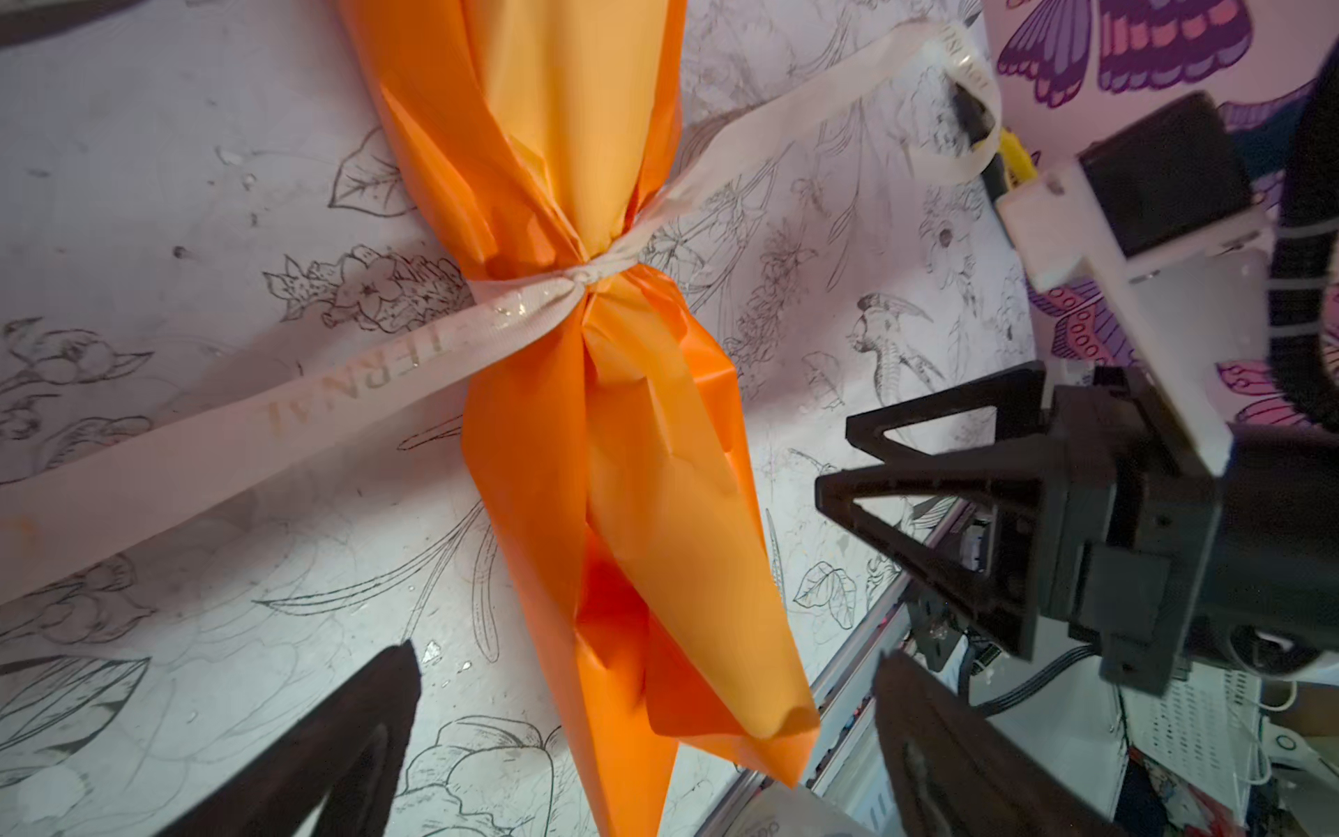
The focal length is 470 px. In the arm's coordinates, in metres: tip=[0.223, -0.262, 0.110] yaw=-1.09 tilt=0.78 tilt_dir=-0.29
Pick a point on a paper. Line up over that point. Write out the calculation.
Paper: at (220, 251)
Where the gripper would land: (484, 569)
Offset right in the picture ≈ -0.078 m
Offset up in the picture ≈ 0.097 m
Picture right, in the arm's axes = (cos(yaw), sin(yaw)) = (cos(-1.09), sin(-1.09)) = (0.462, -0.887)
Picture up, in the arm's axes = (-sin(yaw), cos(yaw)) = (0.887, 0.462)
Move = offset right × picture right + offset up × picture up = -0.078 × (0.462, -0.887) + 0.097 × (0.887, 0.462) = (0.050, 0.114) m
Goal = tip + move = (0.223, -0.262) + (0.050, 0.114) = (0.273, -0.148) m
Distance to move = √(0.050² + 0.114²) = 0.124 m
Lined up before moving (within 0.02 m)? 0.124 ≥ 0.02, so no
